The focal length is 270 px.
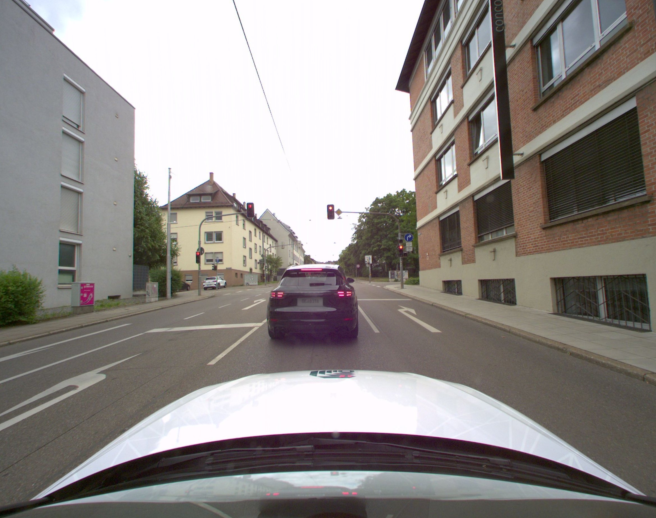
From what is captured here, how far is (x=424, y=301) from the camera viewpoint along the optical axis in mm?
12224

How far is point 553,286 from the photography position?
795cm

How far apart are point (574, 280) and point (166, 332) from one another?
1227 centimetres

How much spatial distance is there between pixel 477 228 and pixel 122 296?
801 inches

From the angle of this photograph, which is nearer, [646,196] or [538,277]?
[646,196]

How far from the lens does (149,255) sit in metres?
19.6

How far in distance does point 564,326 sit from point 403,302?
662 cm

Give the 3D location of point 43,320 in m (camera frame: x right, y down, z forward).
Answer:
(-10.23, 2.18, 9.73)

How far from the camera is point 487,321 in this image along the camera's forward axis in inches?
290

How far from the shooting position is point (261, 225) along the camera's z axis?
2277 inches

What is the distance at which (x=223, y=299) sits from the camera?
16.9 metres

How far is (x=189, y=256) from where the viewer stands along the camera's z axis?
124ft

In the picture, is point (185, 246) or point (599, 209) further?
point (185, 246)

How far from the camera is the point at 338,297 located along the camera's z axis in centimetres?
549

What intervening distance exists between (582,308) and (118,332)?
45.1 feet

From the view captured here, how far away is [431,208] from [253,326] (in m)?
13.9

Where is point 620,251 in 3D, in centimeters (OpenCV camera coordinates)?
(648, -16, 605)

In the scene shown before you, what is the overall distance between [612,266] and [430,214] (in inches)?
458

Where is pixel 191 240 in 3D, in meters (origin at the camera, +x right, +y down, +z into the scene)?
(-19.01, -2.54, 37.82)

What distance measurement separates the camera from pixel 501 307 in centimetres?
918

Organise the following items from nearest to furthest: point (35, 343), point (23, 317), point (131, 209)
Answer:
point (35, 343), point (23, 317), point (131, 209)

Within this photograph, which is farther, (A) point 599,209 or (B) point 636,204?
(A) point 599,209

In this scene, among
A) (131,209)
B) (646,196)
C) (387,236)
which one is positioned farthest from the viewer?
(387,236)
